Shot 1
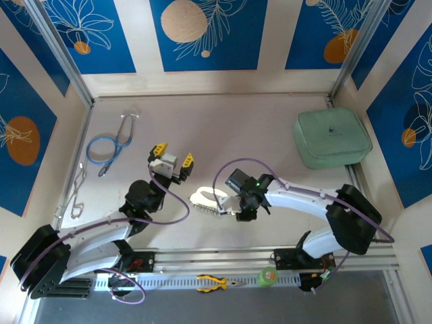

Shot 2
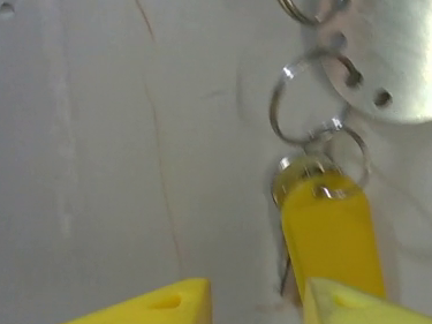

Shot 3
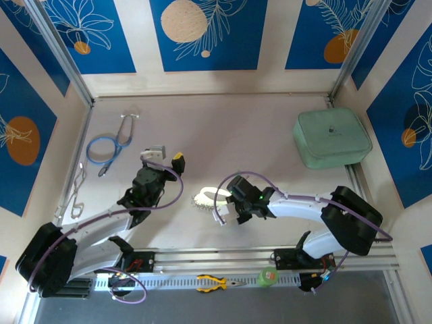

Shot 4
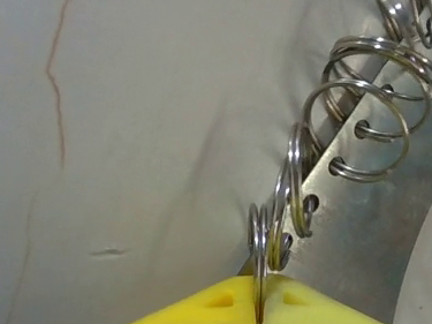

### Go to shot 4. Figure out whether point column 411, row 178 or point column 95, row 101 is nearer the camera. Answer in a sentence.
Of point column 95, row 101 and point column 411, row 178, the one in front from the camera's view is point column 95, row 101.

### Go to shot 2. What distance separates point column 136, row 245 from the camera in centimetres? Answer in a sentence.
The camera sees point column 136, row 245 at a depth of 11.7 centimetres.

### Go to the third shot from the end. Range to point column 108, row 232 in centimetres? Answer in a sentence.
Relative to the camera, point column 108, row 232 sits at a depth of 11.6 centimetres.

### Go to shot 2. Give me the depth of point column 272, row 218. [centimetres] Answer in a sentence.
Point column 272, row 218 appears at a camera distance of 11.3 centimetres.

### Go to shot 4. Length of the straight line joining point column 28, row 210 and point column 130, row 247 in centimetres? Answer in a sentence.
From point column 28, row 210 to point column 130, row 247 it is 2.0 centimetres.

